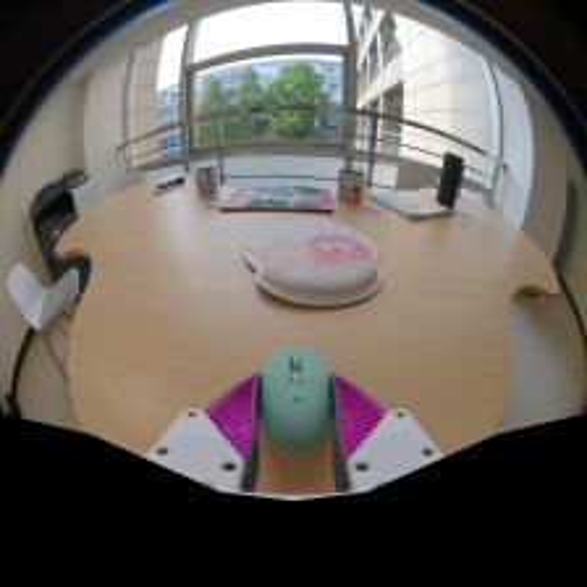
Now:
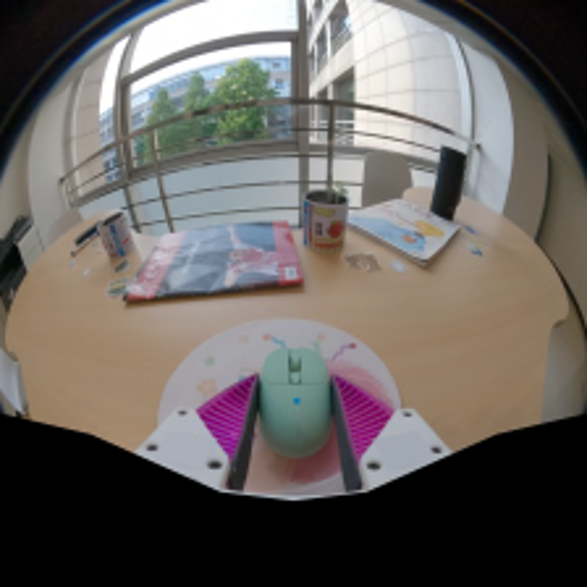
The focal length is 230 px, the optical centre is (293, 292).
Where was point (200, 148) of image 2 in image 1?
[259, 139]
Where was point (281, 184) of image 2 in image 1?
[328, 180]
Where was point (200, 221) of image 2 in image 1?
hidden
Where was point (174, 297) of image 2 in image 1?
[255, 210]
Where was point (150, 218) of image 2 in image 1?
hidden
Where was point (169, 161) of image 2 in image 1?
[227, 147]
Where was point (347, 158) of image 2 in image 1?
[385, 164]
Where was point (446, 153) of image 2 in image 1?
[447, 157]
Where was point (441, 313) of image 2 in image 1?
[416, 237]
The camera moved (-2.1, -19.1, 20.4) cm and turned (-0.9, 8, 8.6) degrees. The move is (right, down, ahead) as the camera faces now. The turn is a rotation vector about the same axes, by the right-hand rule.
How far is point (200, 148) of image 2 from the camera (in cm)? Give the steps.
In image 1: (259, 139)
Lens distortion: too large to triangulate
Estimated depth: about 137.5 cm
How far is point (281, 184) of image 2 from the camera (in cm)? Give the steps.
In image 1: (328, 180)
Lens distortion: too large to triangulate
Estimated depth: about 161.8 cm
